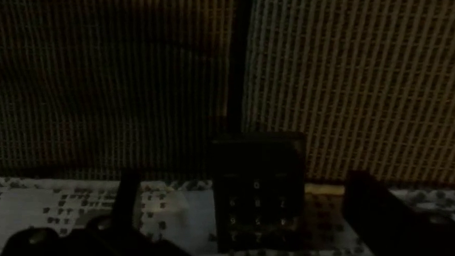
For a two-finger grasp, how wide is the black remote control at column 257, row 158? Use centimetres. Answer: Probably around 4.6 centimetres.
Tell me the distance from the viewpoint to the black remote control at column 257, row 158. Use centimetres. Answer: Close to 19.4 centimetres.
